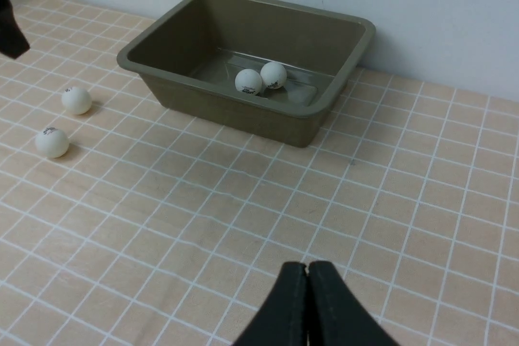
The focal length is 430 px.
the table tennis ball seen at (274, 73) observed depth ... 25.3 inches.
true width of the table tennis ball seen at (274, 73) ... 1.4 inches.
